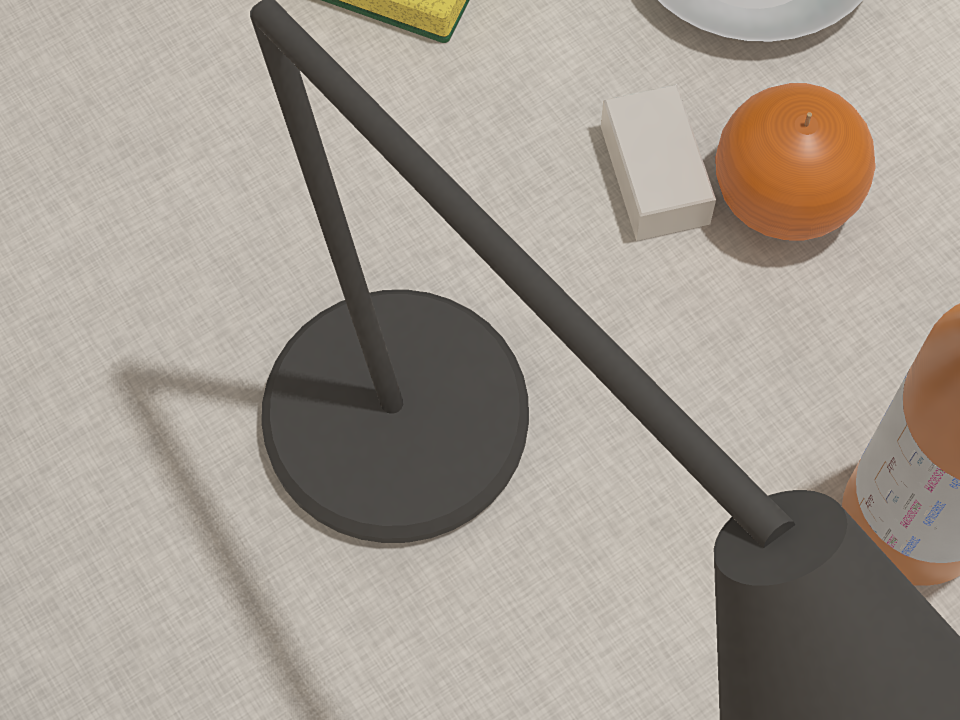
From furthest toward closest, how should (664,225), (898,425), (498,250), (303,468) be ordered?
(664,225)
(303,468)
(898,425)
(498,250)

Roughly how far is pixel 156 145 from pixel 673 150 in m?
0.29

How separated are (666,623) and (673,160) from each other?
25.1 centimetres

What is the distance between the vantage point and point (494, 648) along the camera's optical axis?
2.912ft

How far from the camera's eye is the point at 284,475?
0.91m

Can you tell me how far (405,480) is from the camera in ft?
2.97

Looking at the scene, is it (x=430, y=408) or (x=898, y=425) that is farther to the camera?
(x=430, y=408)

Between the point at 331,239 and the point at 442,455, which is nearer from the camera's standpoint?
the point at 331,239

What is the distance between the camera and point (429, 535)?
901mm

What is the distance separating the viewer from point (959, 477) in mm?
760

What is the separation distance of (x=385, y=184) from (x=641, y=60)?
0.17 metres

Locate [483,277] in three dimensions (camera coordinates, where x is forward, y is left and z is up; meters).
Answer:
(0.969, -0.002, 0.045)

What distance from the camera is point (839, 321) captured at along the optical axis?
0.96 m

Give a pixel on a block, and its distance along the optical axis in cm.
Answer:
[657, 162], 96.1 cm

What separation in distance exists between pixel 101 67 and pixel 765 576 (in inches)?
25.39

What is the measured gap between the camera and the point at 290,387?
92.5 cm

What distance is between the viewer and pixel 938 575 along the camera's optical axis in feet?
2.90

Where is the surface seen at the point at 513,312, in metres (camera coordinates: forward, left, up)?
(0.961, -0.018, 0.026)
